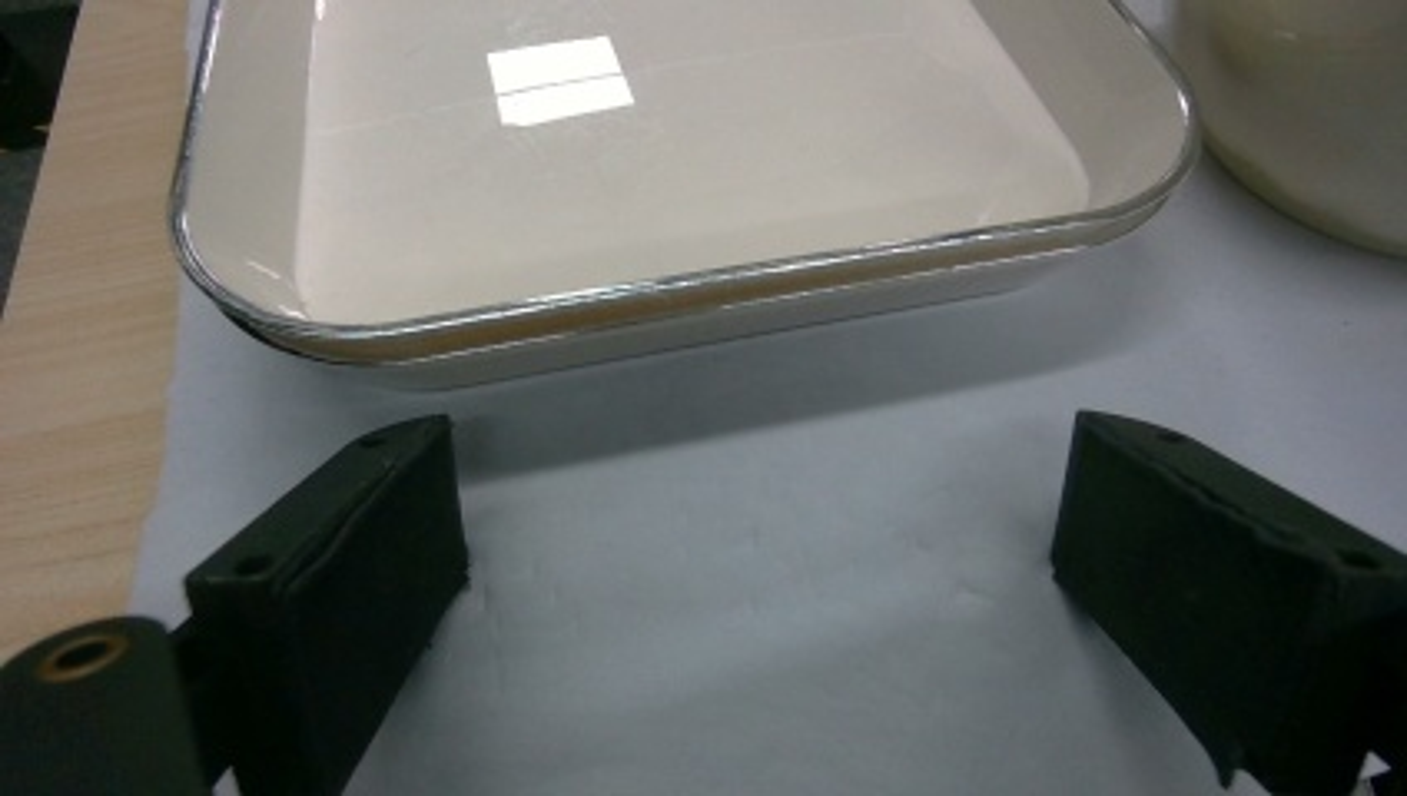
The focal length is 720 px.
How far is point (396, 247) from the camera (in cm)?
12.3
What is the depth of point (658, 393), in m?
0.114
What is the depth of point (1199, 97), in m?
0.136
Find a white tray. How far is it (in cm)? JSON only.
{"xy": [665, 164], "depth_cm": 13.5}
